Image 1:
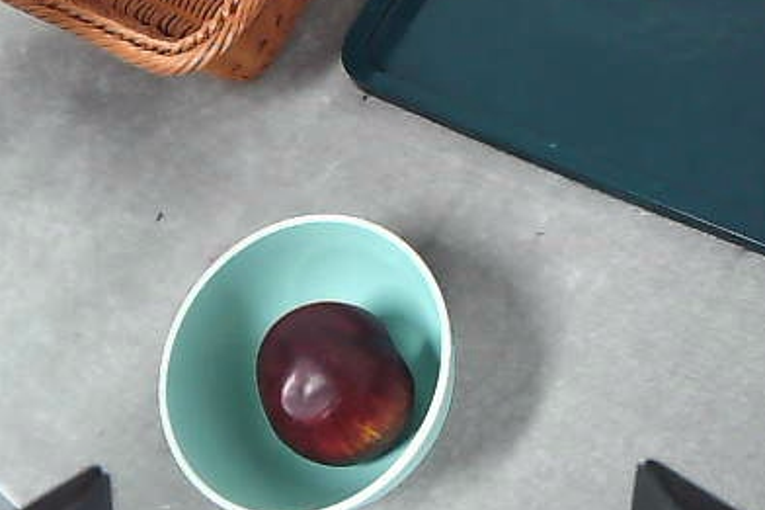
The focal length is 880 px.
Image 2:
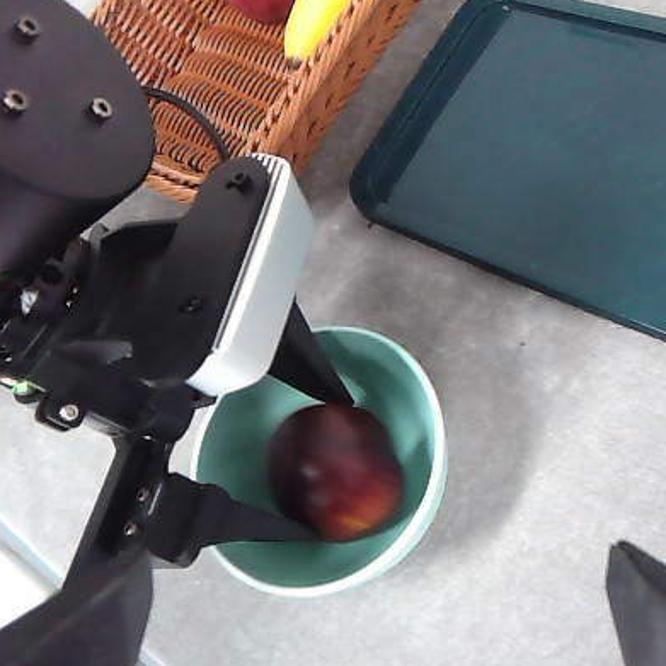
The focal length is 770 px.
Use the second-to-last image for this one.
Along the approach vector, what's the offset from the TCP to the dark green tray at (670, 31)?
0.293 m.
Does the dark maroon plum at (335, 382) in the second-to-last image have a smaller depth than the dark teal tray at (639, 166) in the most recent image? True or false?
True.
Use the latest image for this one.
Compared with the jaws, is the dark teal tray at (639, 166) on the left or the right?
Right.
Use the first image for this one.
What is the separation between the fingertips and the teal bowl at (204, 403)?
0.243 m.
